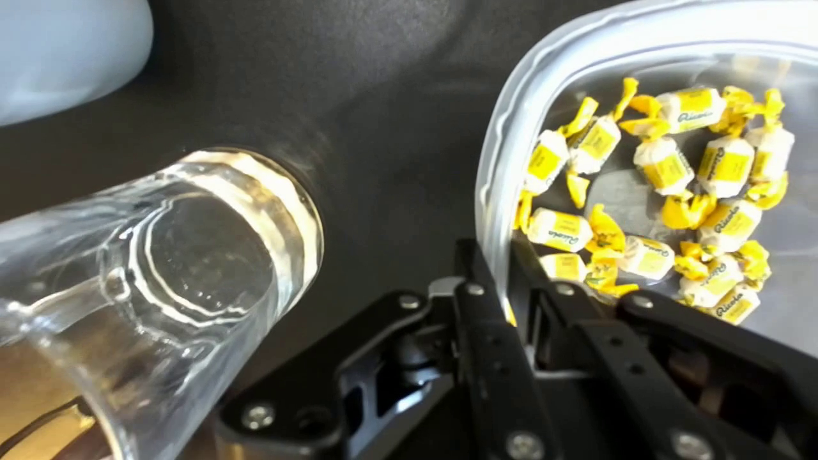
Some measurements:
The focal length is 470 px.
[request] To set a sponge in the same half of the image as the part of the translucent rounded-square plastic bowl seen at (674,43), should the robot put it in the right or left half?
1: left
2: right
[reply] 2
[request] To drag the translucent rounded-square plastic bowl seen at (674,43) away from the centre of the photo, which way should it be pulled, left or right?
1: right
2: left
[reply] 1
